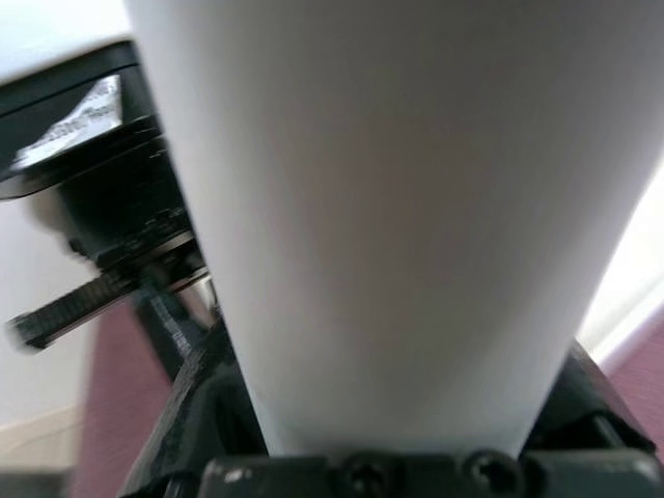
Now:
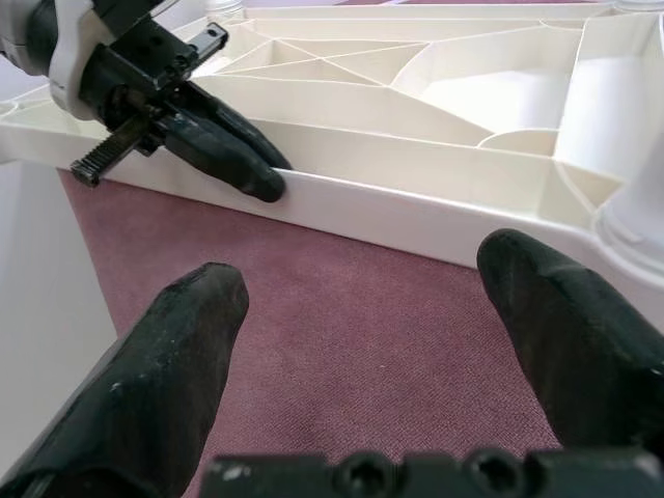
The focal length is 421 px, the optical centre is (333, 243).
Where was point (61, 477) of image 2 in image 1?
on the gripper
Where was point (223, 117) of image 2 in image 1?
moved
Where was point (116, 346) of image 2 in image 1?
on the gripper
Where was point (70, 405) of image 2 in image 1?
on the gripper
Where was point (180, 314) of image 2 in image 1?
on the gripper
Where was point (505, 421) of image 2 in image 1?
out of view
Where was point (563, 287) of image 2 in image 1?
on the gripper
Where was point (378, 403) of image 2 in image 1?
out of view
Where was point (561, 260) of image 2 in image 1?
on the gripper
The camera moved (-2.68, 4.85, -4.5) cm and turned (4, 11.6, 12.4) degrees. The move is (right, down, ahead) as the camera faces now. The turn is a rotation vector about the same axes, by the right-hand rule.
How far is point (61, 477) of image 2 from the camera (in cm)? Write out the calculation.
Match in image 1: it moves with the camera, so can't triangulate
Depth by eye ~ 5.3 cm
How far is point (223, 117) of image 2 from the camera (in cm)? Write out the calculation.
Match in image 1: it moved, so can't triangulate
Depth by eye ~ 22.5 cm
